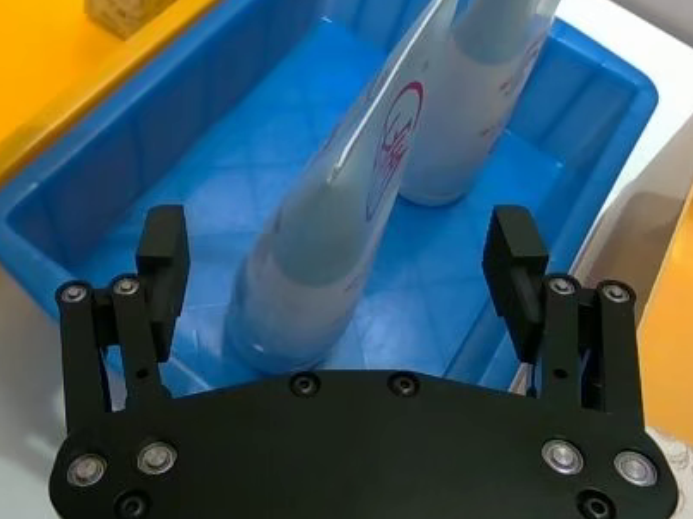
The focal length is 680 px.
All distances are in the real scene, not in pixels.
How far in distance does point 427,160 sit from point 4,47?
0.231 m

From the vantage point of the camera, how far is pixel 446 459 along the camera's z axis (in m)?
0.117

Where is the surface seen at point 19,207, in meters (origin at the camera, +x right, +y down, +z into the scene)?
(-0.123, -0.020, 0.243)

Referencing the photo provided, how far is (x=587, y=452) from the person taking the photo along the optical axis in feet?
0.396

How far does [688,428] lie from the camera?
320mm

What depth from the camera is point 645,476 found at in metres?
0.120

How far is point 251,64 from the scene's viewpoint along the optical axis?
0.345 metres

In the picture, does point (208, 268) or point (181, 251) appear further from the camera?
point (208, 268)

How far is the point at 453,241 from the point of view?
34.8 centimetres

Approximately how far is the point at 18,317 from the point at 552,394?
0.226 m

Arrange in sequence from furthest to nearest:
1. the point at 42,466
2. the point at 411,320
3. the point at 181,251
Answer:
1. the point at 411,320
2. the point at 42,466
3. the point at 181,251

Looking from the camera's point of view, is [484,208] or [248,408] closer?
[248,408]

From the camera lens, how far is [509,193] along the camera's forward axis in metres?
0.367

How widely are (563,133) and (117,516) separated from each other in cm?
31.8

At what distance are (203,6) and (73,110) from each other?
3.30 inches

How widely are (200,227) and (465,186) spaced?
132mm

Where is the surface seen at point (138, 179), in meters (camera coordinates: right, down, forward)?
(-0.098, -0.038, 0.309)

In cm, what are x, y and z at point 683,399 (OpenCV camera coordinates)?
(15.3, 6.3, 32.6)

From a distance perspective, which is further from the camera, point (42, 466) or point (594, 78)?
point (594, 78)

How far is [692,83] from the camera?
0.439 metres

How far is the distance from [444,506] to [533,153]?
0.987 ft

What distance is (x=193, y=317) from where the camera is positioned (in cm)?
30.6

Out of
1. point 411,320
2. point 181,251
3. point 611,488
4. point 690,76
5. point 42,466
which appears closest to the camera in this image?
point 611,488
